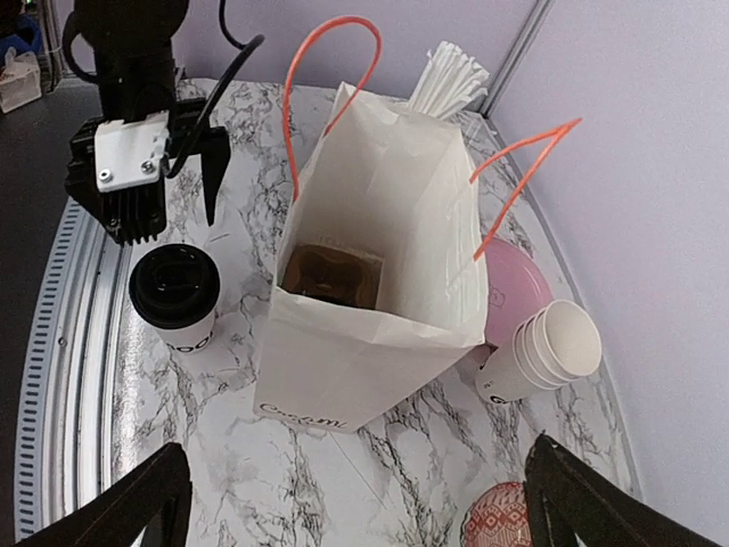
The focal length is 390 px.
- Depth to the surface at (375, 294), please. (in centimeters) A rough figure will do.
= 47
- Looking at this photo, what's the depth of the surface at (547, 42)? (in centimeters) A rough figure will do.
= 69
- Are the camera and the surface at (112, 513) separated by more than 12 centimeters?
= No
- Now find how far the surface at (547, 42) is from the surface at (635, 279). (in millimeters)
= 542
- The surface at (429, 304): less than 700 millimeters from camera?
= Yes
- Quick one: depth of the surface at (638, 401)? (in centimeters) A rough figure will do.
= 50
